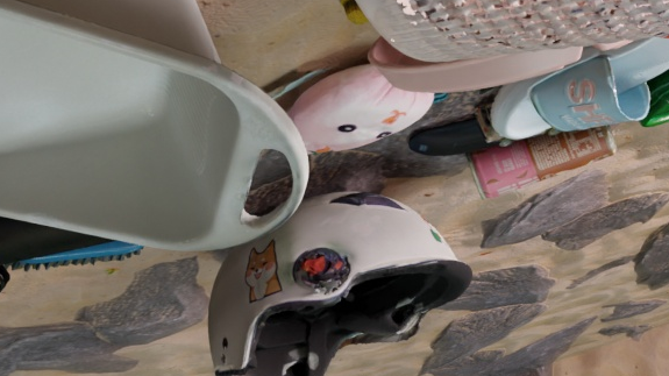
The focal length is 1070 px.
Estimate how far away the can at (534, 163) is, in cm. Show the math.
Endpoints: (475, 178), (612, 133)
True size ≈ 14.8 cm
Size in pixels = √((612 - 475)² + (178 - 133)²) = 144 px
Depth = focal length · true size / size in pixels = 1070 · 14.8 / 144 = 110.0 cm
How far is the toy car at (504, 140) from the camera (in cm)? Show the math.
Endpoints: (477, 107), (556, 135)
True size ≈ 7.9 cm
Size in pixels = √((556 - 477)² + (135 - 107)²) = 84 px
Depth = focal length · true size / size in pixels = 1070 · 7.9 / 84 = 100.6 cm
